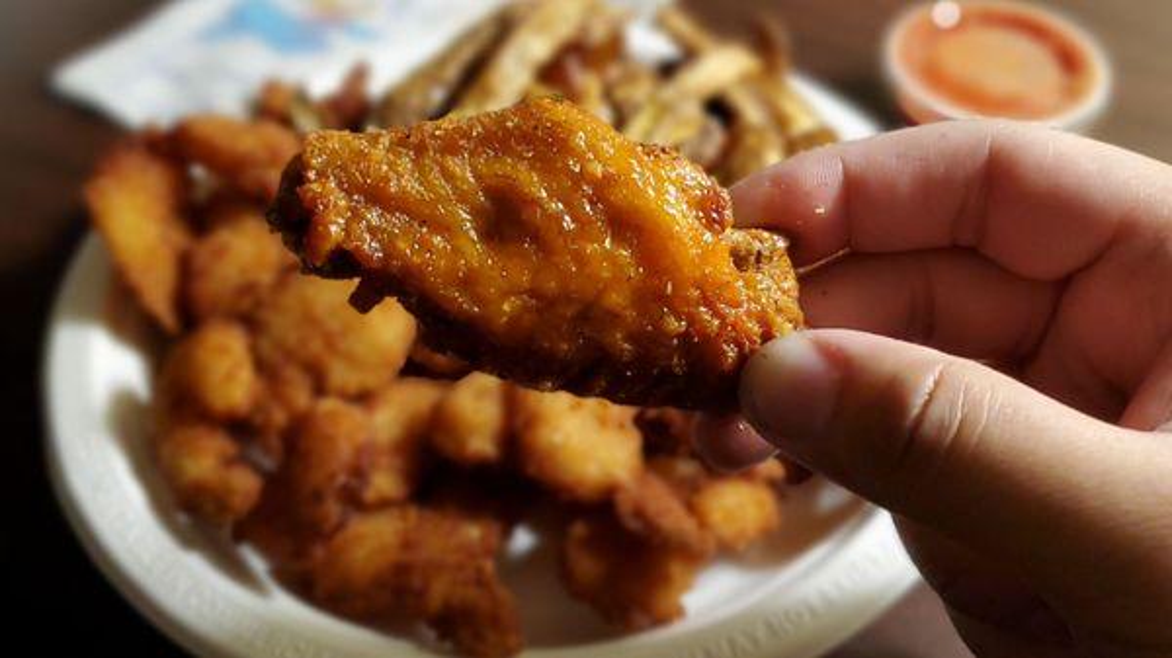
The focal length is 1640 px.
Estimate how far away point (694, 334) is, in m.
0.26
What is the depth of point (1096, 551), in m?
0.24
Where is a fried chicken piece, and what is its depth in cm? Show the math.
Pixel: (547, 252)
Edge pixels: (286, 174), (797, 323)
Span in pixels = sqrt((797 - 286)^2 + (323 - 174)^2) = 532 px
Physical span ≈ 8.2 cm
Distance from the camera = focal length * physical span / span in pixels = 1640 * 8.2 / 532 = 25.3 cm
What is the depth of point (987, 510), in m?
0.24
